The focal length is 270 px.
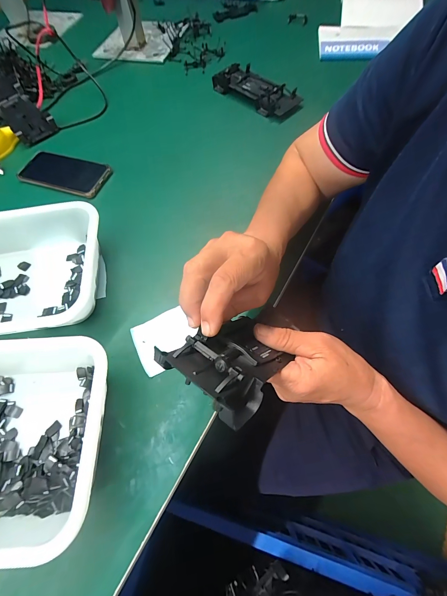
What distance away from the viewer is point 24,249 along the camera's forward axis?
0.417 metres

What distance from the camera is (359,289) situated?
29.6 centimetres

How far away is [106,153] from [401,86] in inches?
21.70

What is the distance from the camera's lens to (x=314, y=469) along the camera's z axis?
41.5 cm

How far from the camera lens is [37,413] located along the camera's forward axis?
31.4cm

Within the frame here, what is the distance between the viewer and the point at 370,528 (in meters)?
0.827

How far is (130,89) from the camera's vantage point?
62.1 cm

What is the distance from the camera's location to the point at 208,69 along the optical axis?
0.620m

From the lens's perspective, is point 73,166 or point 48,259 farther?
point 73,166

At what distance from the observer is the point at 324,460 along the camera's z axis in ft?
1.362

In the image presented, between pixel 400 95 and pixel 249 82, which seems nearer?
pixel 400 95

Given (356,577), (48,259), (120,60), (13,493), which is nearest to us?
(13,493)

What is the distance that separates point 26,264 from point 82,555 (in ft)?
1.231

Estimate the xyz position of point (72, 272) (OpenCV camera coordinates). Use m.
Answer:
(-0.217, -0.037, 0.381)

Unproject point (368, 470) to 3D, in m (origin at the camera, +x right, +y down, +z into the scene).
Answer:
(0.222, 0.265, 0.406)

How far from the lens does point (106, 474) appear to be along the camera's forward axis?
280 millimetres

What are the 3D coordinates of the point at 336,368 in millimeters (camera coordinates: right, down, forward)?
(92, 58, 217)

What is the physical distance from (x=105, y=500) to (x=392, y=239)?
0.383 meters

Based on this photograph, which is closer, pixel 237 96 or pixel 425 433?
pixel 425 433

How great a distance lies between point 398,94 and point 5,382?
1.671 ft

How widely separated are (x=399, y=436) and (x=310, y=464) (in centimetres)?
22.9

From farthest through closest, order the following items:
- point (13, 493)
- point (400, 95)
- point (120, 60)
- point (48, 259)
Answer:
point (120, 60), point (48, 259), point (13, 493), point (400, 95)

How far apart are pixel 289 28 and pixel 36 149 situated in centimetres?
69.0
